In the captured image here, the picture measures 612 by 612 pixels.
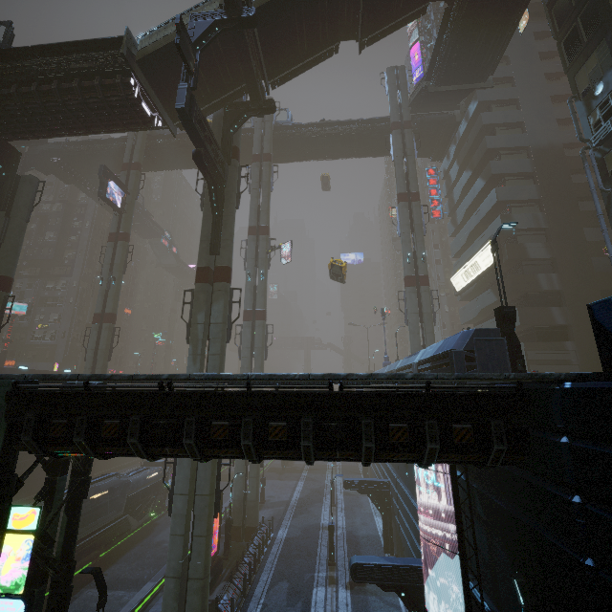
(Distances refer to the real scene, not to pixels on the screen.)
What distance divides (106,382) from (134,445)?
233 inches

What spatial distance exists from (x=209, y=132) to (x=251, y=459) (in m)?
17.9

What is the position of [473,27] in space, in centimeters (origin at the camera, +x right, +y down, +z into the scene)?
(1266, -2102, 2308)

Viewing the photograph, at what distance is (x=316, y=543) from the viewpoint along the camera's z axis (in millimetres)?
24375

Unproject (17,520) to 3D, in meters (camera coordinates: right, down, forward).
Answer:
(-6.90, 5.14, 7.33)

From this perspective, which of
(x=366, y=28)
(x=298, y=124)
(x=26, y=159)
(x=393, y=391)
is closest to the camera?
(x=393, y=391)

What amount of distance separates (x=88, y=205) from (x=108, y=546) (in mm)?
57904

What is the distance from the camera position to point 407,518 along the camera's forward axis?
1798cm

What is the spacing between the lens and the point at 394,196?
261ft

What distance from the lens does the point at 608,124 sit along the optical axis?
16328mm

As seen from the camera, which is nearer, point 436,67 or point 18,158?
point 18,158

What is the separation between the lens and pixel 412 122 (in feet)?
116

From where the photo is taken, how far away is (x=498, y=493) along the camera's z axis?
25.4 ft

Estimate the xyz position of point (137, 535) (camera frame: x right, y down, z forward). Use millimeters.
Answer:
(-15521, 21061, 28141)

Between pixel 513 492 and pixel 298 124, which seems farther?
pixel 298 124

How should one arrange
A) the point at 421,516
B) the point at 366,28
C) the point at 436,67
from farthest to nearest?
the point at 436,67 → the point at 366,28 → the point at 421,516

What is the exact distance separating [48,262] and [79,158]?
2602 centimetres

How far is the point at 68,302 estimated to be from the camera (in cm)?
5347

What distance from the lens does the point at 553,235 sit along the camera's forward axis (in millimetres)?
27703

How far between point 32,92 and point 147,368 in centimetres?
6698

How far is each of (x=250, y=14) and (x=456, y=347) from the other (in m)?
19.4

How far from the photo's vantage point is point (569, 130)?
99.5ft
